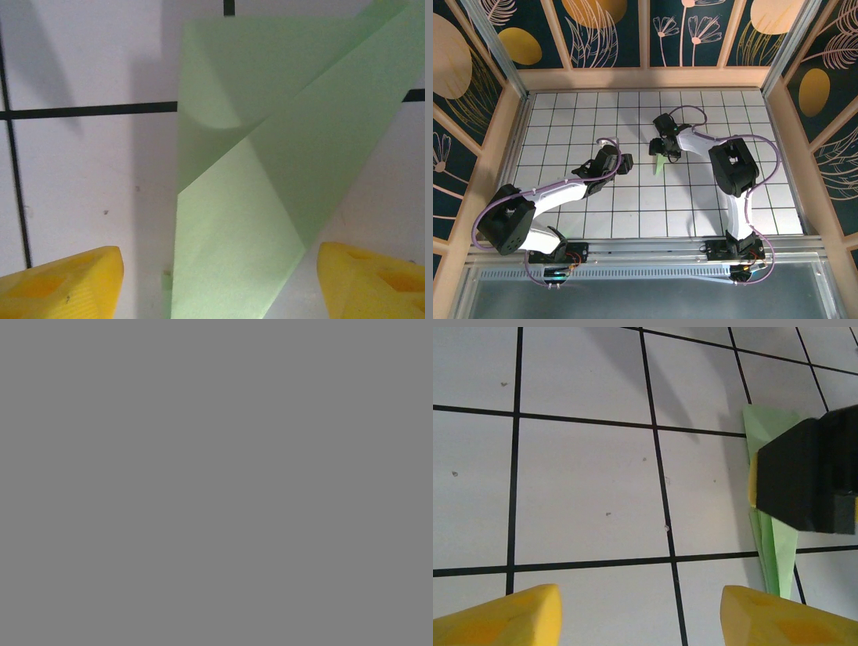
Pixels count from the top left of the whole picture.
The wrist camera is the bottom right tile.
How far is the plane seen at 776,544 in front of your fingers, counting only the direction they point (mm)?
122
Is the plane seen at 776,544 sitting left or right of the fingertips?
right
